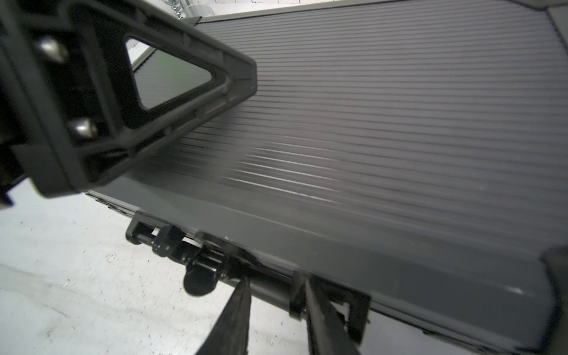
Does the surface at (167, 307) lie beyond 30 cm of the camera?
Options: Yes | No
No
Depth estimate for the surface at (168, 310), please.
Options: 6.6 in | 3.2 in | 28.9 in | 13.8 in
6.6 in
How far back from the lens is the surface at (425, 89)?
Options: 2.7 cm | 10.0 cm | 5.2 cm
10.0 cm
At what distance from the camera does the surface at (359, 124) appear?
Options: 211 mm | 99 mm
99 mm
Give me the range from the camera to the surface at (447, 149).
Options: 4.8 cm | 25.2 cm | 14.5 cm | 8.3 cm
8.3 cm
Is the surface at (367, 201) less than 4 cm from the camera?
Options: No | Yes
No
